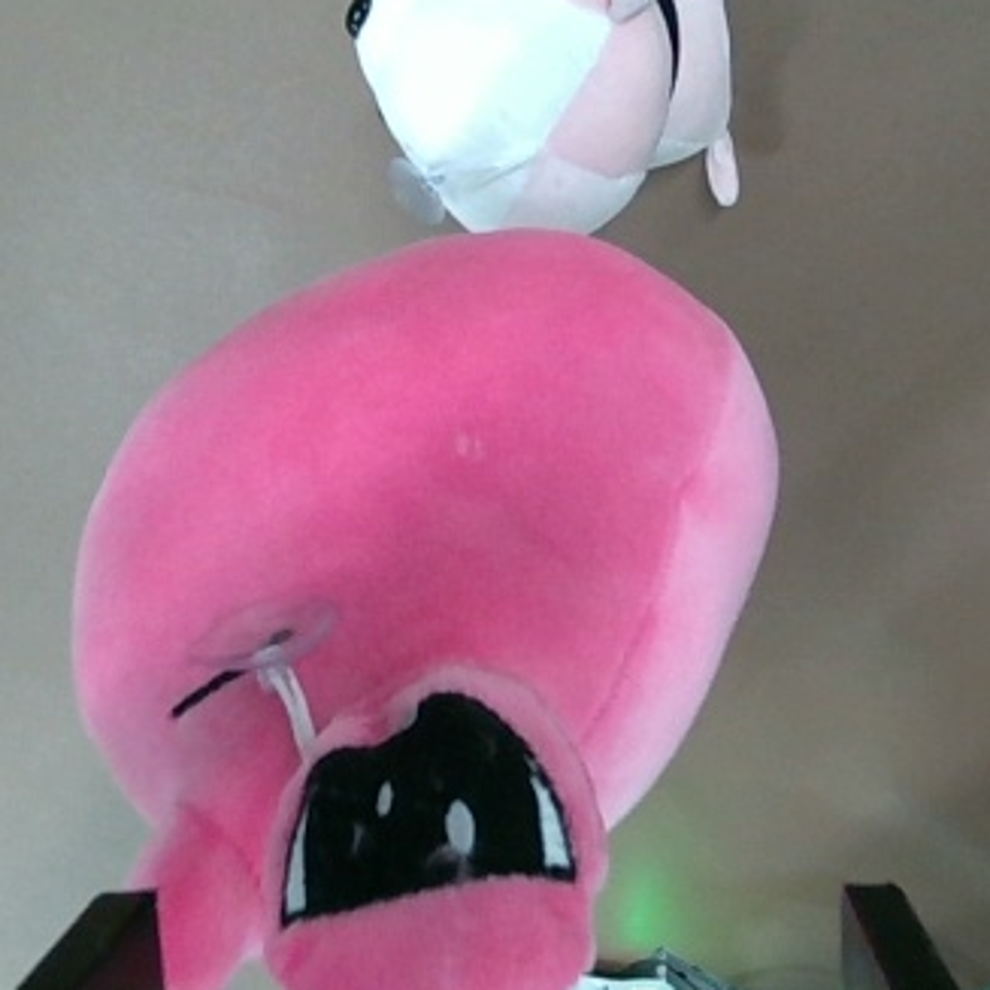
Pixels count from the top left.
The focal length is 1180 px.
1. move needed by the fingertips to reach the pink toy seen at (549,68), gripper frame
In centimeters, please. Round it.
0 centimetres right / 17 centimetres up / 24 centimetres forward
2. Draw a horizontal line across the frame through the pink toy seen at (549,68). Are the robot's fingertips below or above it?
below
